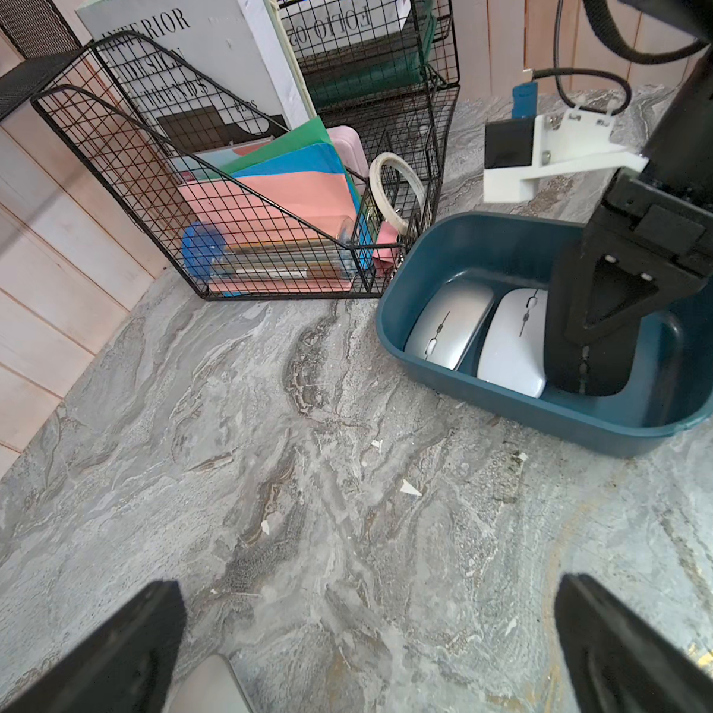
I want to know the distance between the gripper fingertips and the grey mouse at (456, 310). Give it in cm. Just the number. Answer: 30.4
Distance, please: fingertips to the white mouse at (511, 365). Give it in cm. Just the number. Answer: 26.6
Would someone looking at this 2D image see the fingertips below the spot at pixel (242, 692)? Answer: no
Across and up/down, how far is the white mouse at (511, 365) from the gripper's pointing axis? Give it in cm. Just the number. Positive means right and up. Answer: 11.8, -6.1
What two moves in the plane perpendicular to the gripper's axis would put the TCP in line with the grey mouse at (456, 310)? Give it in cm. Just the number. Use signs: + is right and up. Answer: 8.1, -3.8
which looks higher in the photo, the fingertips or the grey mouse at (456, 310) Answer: the grey mouse at (456, 310)
